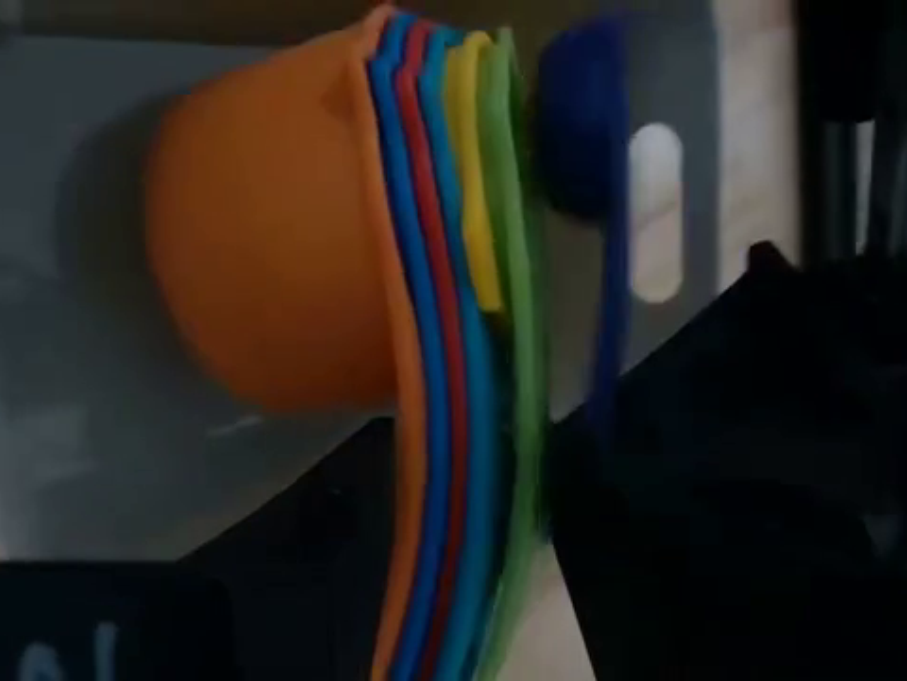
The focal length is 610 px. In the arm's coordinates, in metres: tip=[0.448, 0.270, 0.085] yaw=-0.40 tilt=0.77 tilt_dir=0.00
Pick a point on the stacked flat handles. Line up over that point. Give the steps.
Stacked flat handles: pixel (465, 500)
Where the gripper would land: (478, 452)
Offset right in the image ≈ -0.011 m
Offset up in the image ≈ -0.005 m
Image right, in the arm's axes = (cos(yaw), sin(yaw)) = (cos(-0.40), sin(-0.40)) = (0.921, -0.389)
Image up, in the arm's axes = (-sin(yaw), cos(yaw)) = (0.389, 0.921)
Move = offset right · image right + offset up · image up = -0.011 · (0.921, -0.389) + (-0.005) · (0.389, 0.921) = (-0.012, 0.000) m
Goal = tip + move = (0.448, 0.270) + (-0.012, 0.000) = (0.436, 0.270) m
Length of the move = √((-0.012)² + 0.000²) = 0.012 m
Lined up before moving (within 0.02 m)? 0.012 < 0.02, so yes
